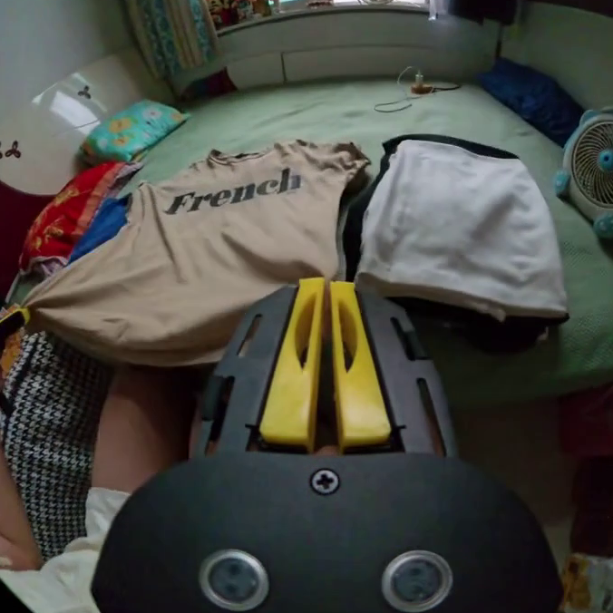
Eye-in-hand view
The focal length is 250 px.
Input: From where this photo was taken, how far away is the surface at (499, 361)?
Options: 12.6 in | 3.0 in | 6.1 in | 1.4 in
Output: 12.6 in
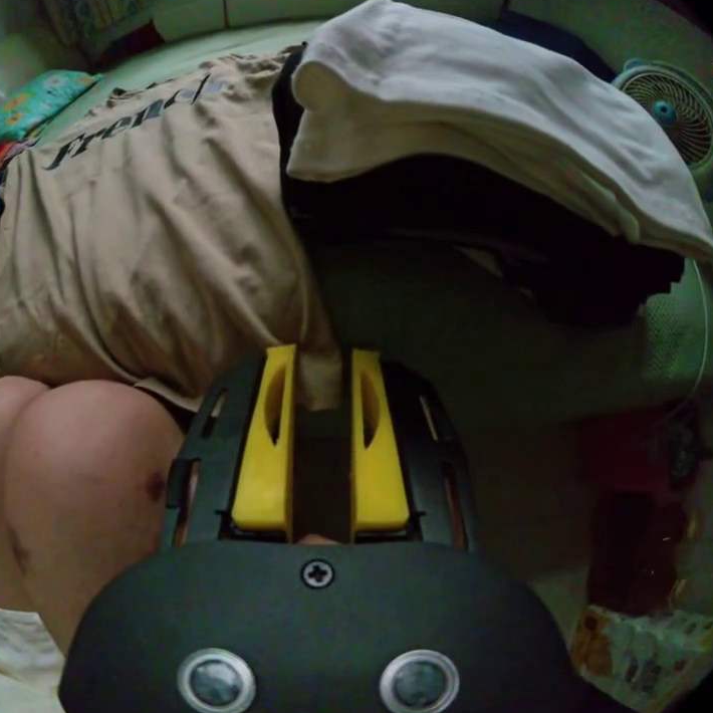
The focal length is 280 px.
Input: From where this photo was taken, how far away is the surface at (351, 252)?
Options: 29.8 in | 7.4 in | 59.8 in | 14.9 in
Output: 7.4 in
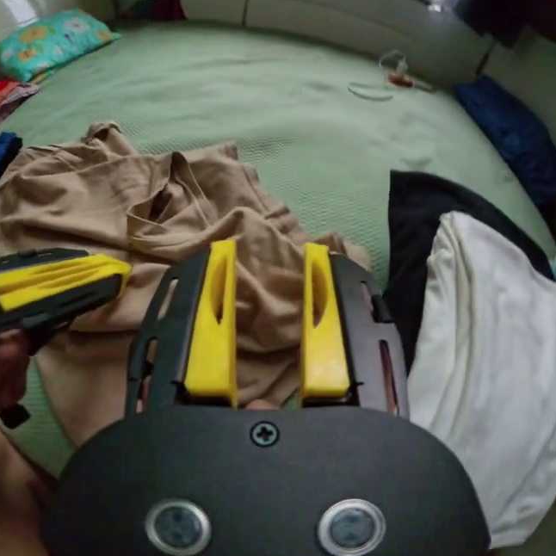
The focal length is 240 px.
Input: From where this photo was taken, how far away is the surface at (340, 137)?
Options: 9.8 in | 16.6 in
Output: 16.6 in
